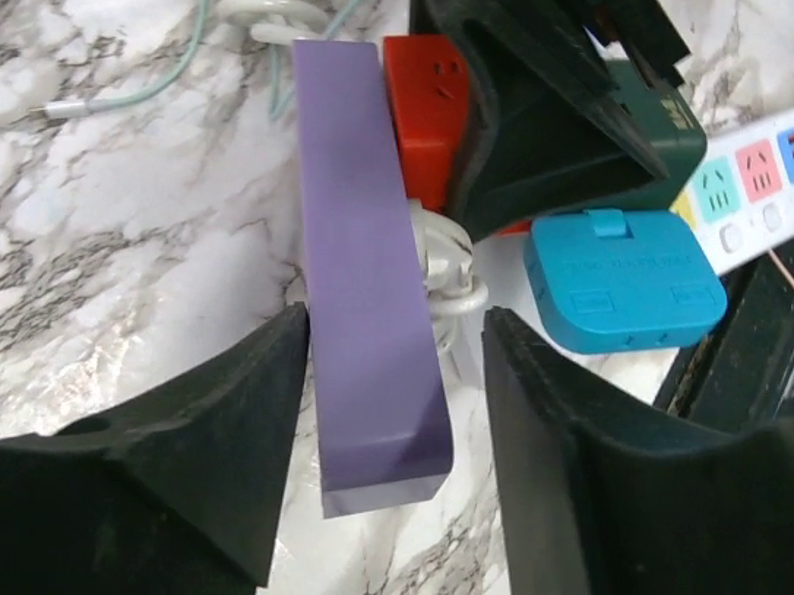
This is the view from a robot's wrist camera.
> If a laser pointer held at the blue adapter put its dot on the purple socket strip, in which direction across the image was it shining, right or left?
left
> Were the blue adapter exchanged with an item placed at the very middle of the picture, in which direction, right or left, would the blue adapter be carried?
left
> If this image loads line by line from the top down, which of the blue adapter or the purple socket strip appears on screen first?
the blue adapter
